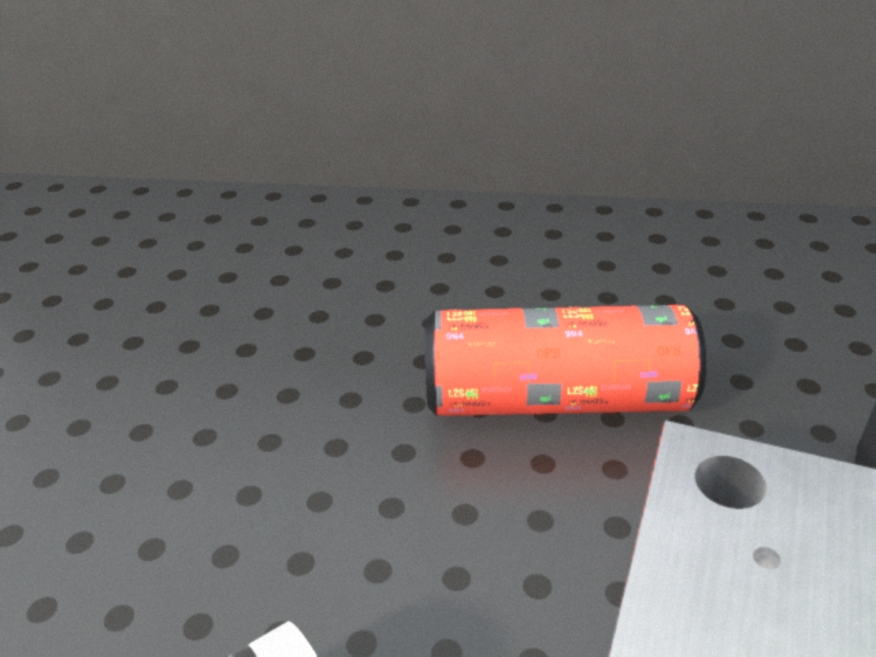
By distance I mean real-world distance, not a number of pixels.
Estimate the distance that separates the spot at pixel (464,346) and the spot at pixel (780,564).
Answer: 168 millimeters.
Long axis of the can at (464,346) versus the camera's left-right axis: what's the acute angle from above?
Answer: 0 deg.
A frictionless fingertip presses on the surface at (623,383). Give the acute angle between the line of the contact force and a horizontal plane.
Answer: 15 deg.
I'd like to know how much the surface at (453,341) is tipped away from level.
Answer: 26 deg.
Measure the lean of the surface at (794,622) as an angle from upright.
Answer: 90 deg.
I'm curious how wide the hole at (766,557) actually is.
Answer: 9 millimeters.
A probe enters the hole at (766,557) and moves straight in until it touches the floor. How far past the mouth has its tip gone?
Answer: 7 millimeters.
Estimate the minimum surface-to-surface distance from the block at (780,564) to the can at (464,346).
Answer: 48 millimeters.
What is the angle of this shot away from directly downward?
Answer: 51 deg.
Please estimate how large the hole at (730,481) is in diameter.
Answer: 26 millimeters.
